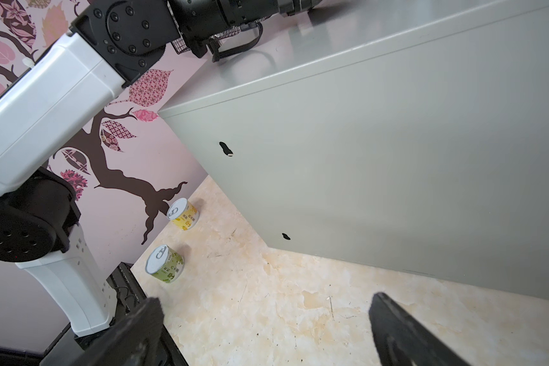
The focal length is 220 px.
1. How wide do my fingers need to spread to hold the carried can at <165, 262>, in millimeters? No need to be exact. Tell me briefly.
Close to 93 mm.
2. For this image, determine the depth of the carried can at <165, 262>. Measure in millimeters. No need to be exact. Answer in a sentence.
Its depth is about 542 mm.
